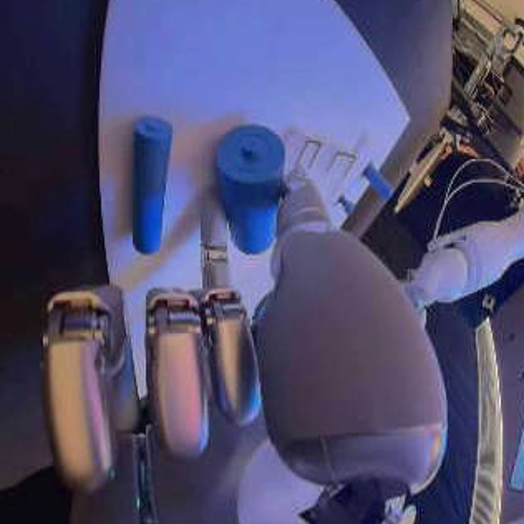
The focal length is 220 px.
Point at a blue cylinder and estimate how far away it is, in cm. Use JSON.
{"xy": [151, 183], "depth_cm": 7.6}
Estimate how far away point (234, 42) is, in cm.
7.3
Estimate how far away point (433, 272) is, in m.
0.362
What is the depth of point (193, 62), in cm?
6.9
